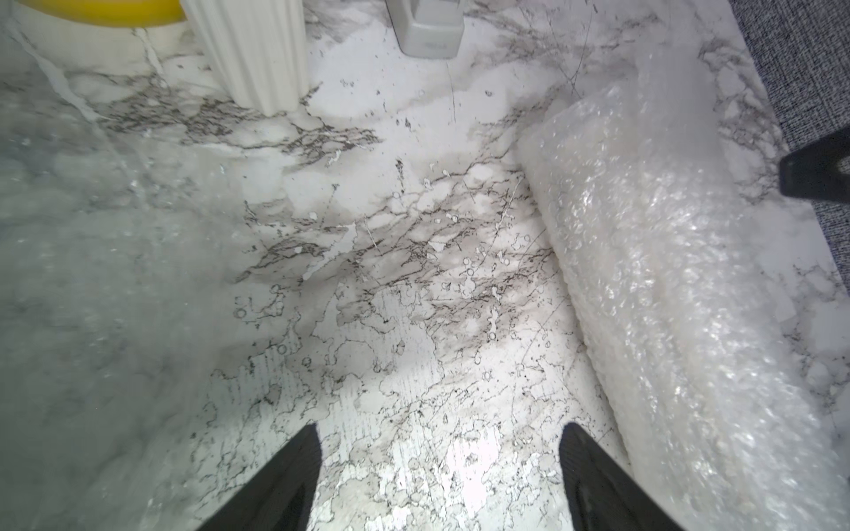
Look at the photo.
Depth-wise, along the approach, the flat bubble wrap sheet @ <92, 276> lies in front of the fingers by 7cm.
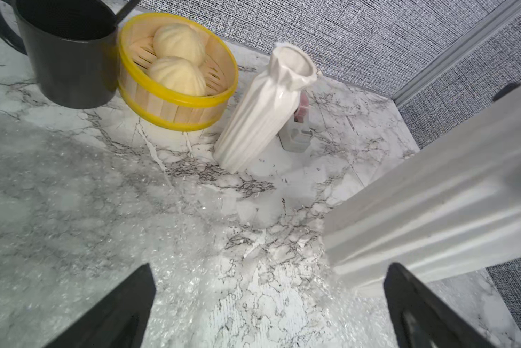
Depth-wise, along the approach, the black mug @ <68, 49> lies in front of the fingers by 17cm.
